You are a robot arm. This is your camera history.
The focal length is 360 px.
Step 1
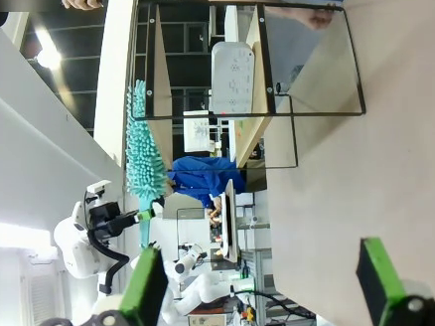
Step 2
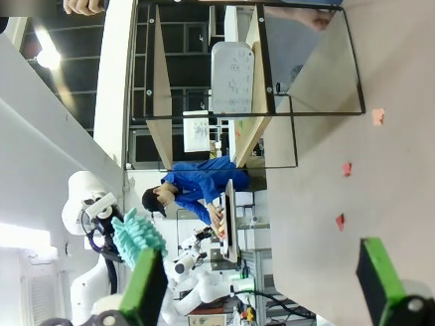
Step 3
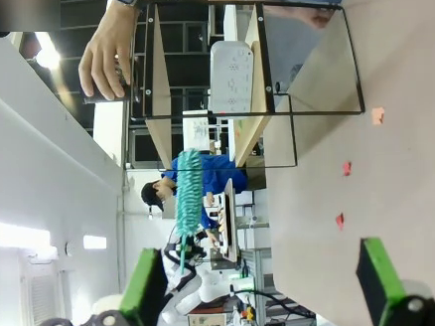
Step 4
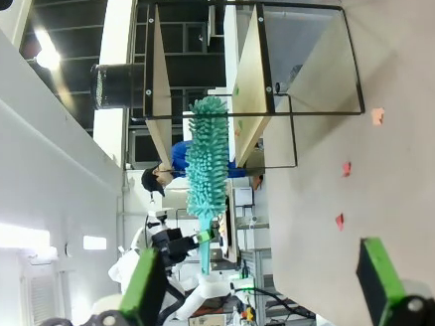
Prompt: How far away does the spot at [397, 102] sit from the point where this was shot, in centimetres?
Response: 42.9 centimeters

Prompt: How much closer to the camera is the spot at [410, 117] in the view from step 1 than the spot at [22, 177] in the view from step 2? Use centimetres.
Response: 227.6 centimeters

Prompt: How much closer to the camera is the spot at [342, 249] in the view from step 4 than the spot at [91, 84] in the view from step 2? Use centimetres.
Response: 480.3 centimeters

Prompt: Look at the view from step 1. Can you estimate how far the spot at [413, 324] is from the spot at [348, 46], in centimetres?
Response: 56.5 centimeters

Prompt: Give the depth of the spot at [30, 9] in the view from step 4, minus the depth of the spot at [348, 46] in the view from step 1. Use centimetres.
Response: 524.9 centimeters

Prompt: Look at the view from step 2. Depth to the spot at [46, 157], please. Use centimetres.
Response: 318.6 centimeters

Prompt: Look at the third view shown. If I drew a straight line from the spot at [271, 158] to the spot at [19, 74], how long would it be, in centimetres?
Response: 236.7 centimeters

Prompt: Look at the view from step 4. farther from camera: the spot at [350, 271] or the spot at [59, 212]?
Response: The spot at [59, 212]

